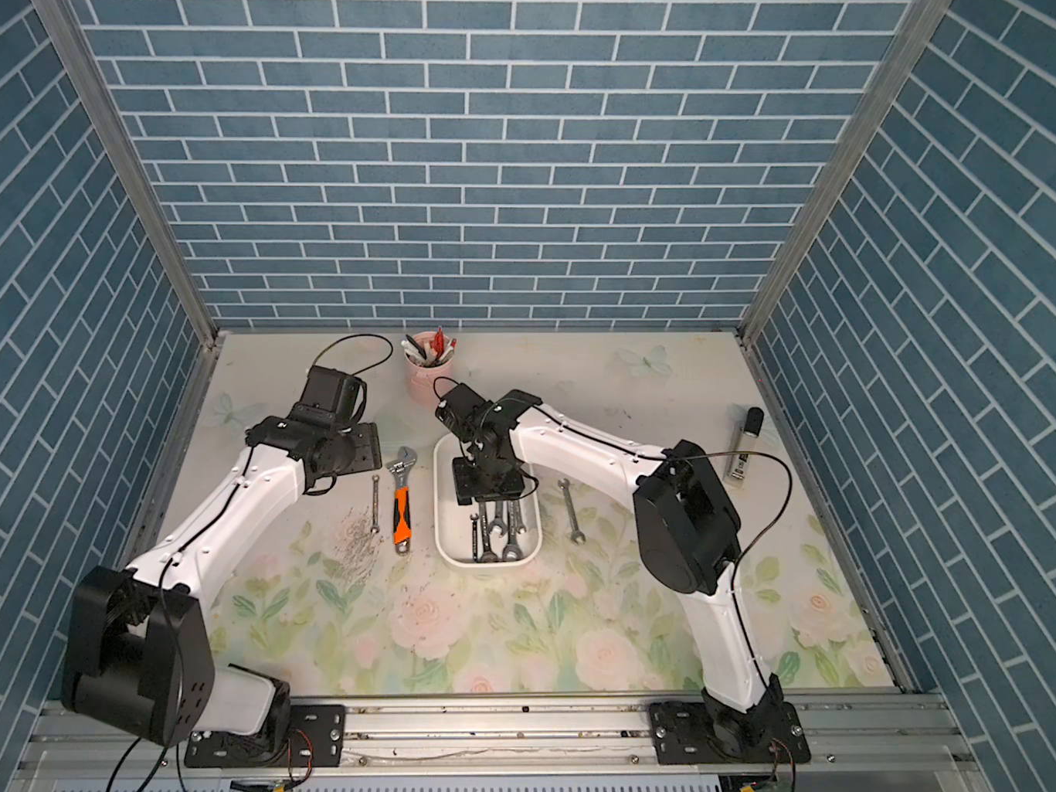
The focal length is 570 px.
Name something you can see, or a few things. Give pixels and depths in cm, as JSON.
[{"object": "orange black adjustable wrench", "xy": [406, 458], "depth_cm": 101.7}]
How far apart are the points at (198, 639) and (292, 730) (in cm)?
41.2
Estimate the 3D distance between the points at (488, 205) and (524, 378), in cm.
34.8
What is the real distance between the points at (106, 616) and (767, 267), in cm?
121.7
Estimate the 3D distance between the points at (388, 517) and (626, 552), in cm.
39.6
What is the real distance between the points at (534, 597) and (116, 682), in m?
0.59
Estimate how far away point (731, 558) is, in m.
0.58
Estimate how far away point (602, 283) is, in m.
1.17
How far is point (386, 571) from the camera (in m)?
0.90
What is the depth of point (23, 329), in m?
0.74
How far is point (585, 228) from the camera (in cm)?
107.0
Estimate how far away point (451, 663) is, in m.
0.81
